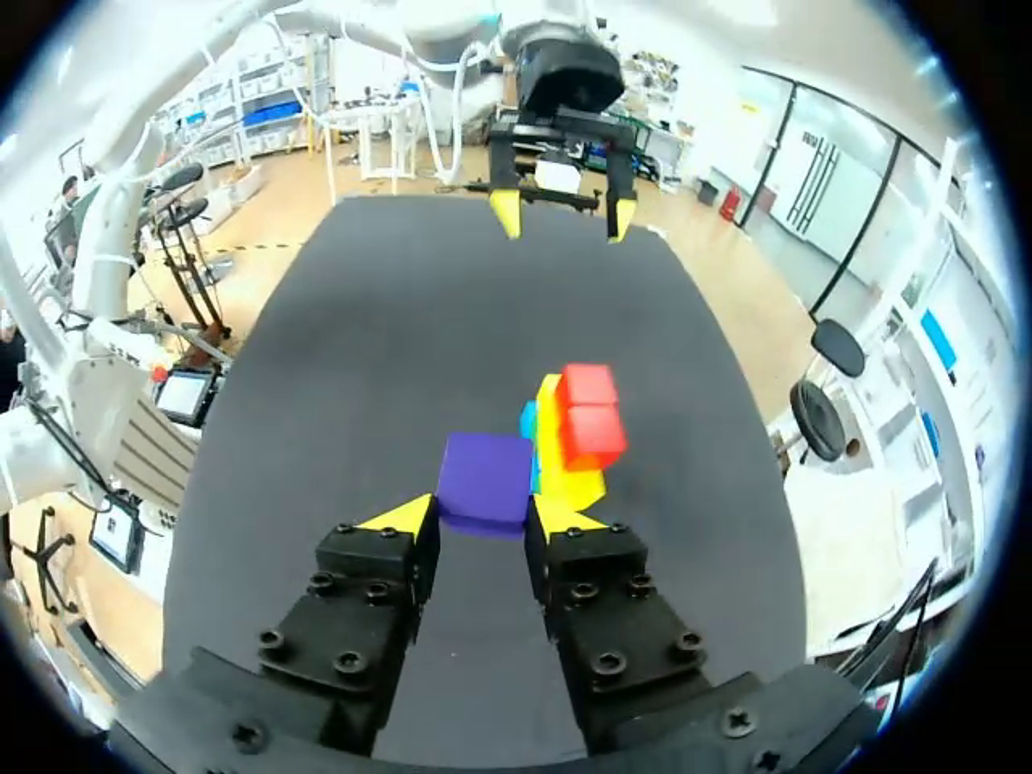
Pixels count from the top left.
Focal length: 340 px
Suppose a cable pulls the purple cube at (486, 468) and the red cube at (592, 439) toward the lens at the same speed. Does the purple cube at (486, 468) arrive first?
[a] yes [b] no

[a] yes

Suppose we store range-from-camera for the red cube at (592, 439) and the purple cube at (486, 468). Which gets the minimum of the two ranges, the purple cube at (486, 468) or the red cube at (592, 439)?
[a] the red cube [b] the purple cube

[b] the purple cube

